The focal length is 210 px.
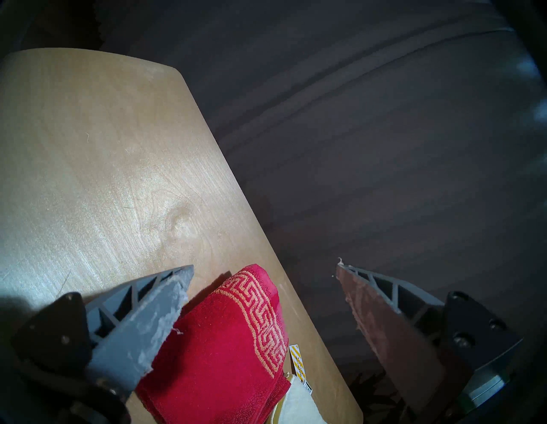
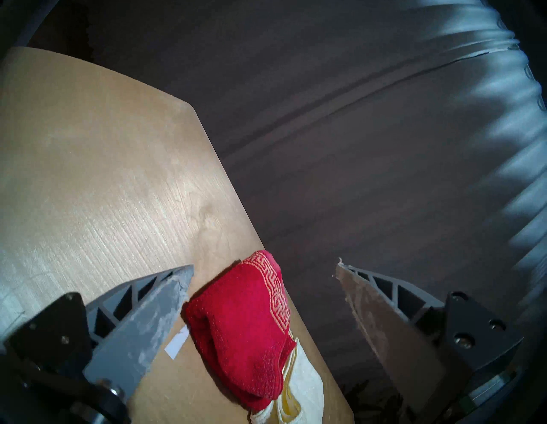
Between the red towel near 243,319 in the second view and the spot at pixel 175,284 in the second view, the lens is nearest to the spot at pixel 175,284 in the second view.
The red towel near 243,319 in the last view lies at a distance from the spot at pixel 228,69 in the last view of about 1.106 m.
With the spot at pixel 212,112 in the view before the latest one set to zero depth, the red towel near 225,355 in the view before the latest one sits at -0.749 m.
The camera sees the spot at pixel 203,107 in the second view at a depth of 1.013 m.
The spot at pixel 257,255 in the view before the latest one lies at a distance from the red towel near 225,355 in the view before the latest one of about 0.211 m.
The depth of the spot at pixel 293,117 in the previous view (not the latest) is 0.840 m.
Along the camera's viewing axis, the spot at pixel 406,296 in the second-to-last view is 0.073 m out.
